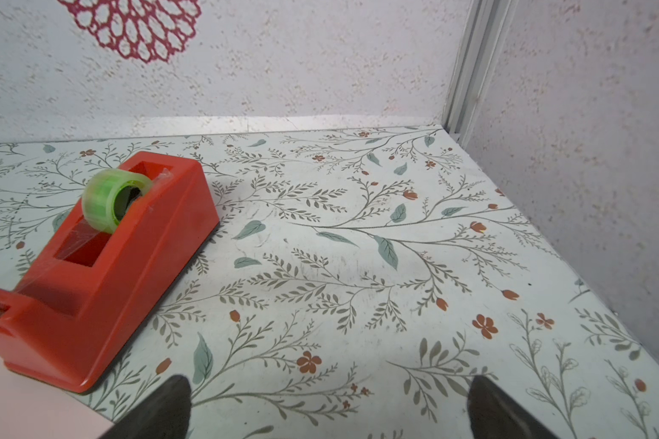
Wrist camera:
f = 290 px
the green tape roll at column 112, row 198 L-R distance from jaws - left 14.1 centimetres
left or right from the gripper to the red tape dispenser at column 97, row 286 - left
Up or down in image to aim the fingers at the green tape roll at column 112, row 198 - up
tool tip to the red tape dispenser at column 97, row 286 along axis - 7.1 centimetres
